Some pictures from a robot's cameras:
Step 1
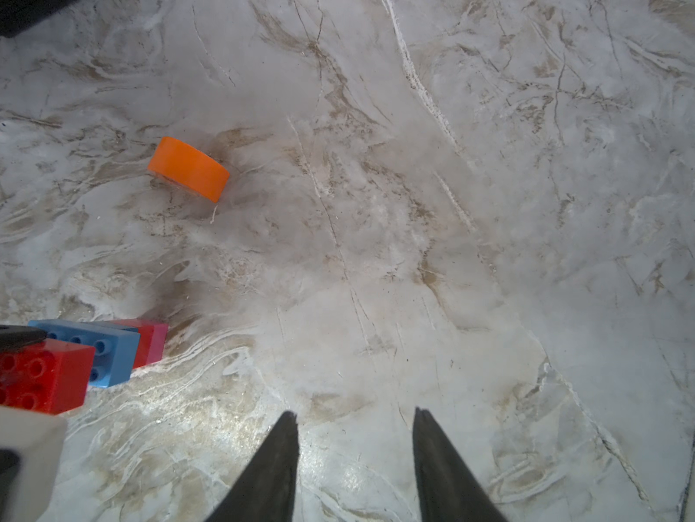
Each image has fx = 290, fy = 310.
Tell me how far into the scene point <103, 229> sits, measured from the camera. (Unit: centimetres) 29.0 centimeters
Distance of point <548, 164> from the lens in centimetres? 29.1 centimeters
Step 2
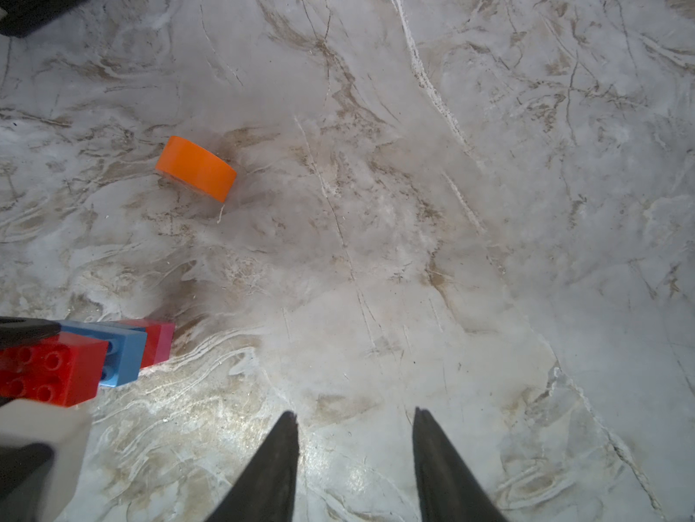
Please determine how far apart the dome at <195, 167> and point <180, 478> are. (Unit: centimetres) 25.4 centimeters
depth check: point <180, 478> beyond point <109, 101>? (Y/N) N
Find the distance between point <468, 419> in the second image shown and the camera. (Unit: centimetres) 26.0 centimeters
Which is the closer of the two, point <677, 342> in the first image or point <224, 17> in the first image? point <677, 342> in the first image
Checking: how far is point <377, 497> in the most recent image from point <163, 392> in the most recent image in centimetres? 20.9 centimeters
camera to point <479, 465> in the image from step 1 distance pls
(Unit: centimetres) 25.9 centimeters
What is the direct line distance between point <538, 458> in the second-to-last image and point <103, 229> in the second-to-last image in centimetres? 45.1 centimeters
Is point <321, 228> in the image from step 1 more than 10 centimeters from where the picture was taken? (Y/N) Y
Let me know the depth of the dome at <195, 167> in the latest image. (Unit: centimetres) 26.1 centimeters
